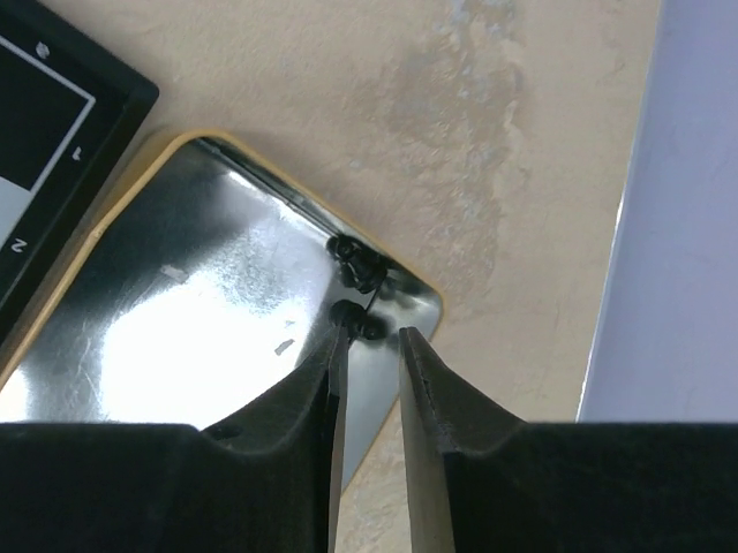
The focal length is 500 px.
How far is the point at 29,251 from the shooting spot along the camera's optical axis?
0.15 metres

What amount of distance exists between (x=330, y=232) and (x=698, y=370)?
27.9cm

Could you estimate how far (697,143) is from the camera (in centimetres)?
32.9

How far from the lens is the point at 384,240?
23.0 centimetres

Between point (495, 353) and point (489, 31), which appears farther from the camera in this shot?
point (495, 353)

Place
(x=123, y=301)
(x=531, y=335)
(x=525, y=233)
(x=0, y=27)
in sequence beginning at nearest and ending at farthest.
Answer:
(x=0, y=27), (x=123, y=301), (x=525, y=233), (x=531, y=335)

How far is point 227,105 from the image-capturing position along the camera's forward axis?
0.18 m

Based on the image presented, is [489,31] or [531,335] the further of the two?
[531,335]

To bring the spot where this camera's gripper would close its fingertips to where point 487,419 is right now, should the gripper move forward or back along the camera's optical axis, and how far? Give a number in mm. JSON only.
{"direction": "back", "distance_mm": 71}

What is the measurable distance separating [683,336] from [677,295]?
2.9cm

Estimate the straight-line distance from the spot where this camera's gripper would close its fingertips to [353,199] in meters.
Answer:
0.09

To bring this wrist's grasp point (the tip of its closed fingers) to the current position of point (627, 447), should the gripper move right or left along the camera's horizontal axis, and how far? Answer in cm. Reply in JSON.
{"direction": "right", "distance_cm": 1.6}

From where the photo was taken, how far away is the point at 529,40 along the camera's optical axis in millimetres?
247

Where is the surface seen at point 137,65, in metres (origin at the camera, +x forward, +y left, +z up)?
(0.164, 0.075, 0.069)

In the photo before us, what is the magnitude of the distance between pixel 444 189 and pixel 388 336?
2.99 inches

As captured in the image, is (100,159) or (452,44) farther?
(452,44)

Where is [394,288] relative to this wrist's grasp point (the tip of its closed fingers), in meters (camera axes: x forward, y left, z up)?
(0.072, -0.010, 0.012)

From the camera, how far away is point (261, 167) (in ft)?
0.58

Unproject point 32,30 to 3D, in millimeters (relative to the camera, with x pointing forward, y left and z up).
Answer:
(136, 90, 66)

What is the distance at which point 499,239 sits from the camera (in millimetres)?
268

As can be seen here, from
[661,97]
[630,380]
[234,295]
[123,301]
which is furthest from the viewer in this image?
[630,380]

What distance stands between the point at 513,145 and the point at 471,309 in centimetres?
8.8

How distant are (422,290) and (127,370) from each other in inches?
4.67

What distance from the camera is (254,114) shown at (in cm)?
18.7

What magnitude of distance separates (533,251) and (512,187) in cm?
4.3

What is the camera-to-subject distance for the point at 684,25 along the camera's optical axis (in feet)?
1.08

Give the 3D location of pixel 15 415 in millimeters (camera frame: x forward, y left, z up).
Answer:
(166, 118, -46)
